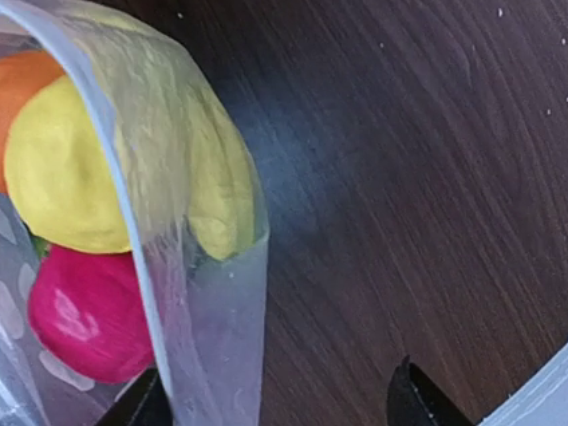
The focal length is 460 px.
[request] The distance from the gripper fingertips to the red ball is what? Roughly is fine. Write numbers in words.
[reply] Ten centimetres
